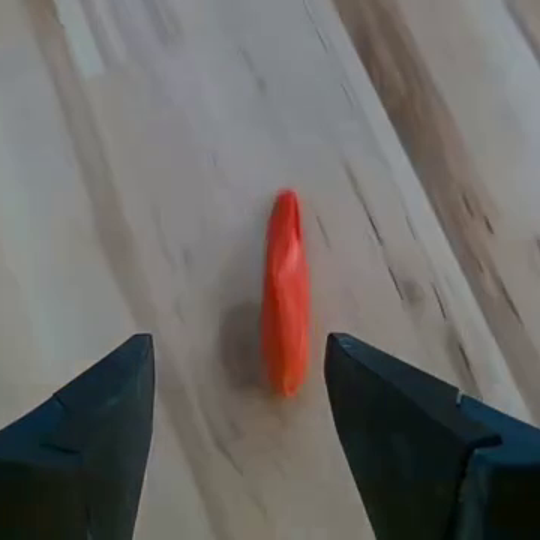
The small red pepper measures 1.3 cm across.
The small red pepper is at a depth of 13.5 cm.
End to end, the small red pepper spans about 6.1 cm.
